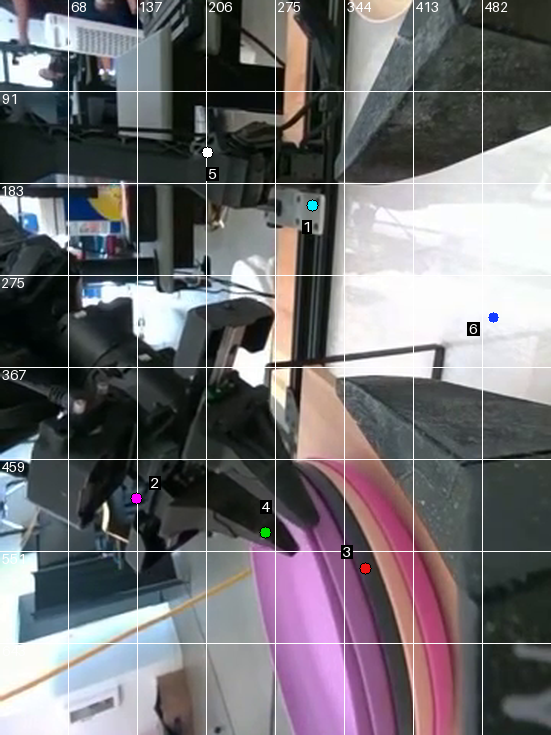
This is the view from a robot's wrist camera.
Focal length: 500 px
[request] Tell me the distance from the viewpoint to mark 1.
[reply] 617 mm.
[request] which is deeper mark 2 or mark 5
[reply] Mark 5.
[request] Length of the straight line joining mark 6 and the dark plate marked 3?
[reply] 244 mm.
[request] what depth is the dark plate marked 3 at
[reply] 270 mm.
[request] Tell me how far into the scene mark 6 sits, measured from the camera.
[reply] 409 mm.
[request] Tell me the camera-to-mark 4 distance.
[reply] 283 mm.
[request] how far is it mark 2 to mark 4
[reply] 80 mm.
